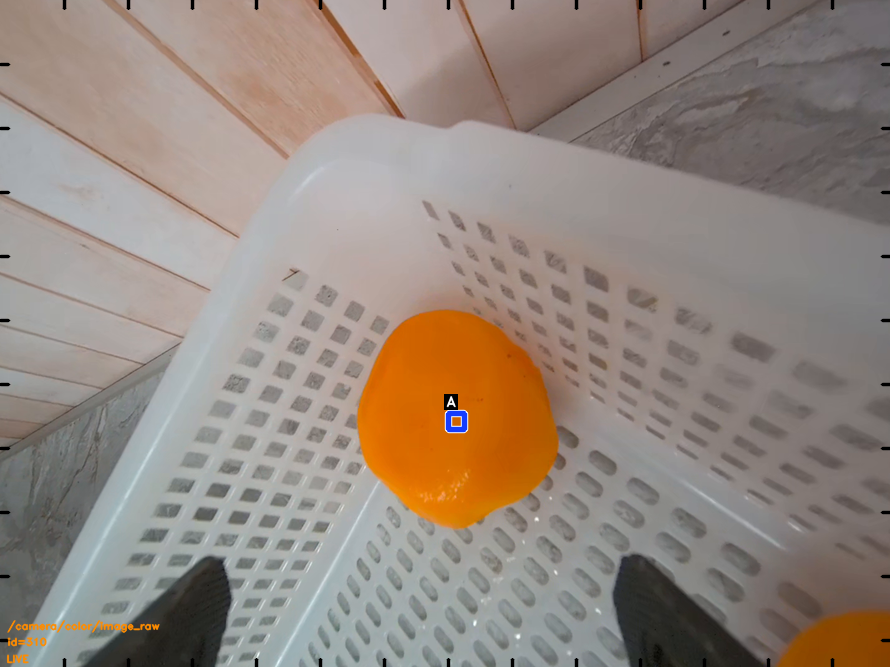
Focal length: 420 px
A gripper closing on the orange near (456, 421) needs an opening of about 2.9 in.
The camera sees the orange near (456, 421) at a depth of 5.4 in.
